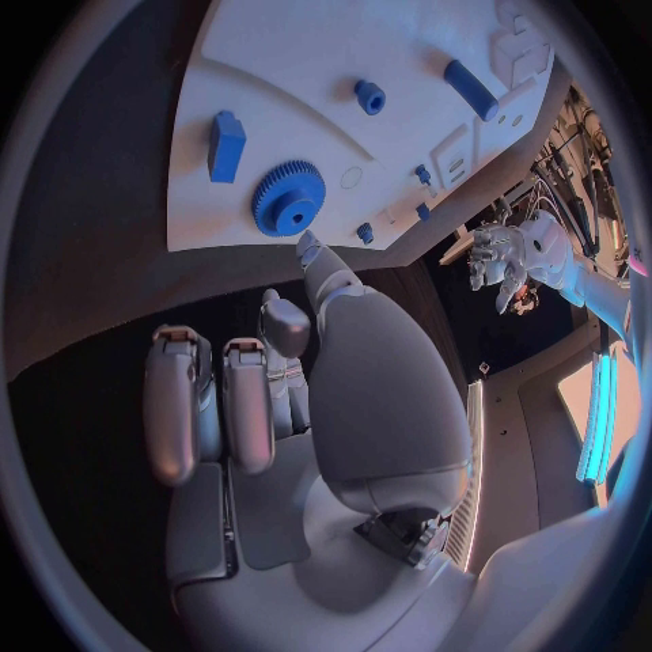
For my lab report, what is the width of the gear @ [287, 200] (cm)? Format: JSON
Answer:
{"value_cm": 5.7}
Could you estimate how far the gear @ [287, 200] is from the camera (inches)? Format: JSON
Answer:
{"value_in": 4.6}
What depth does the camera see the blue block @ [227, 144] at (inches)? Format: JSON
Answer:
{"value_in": 2.3}
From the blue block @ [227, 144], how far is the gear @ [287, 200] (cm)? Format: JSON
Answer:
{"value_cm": 6.3}
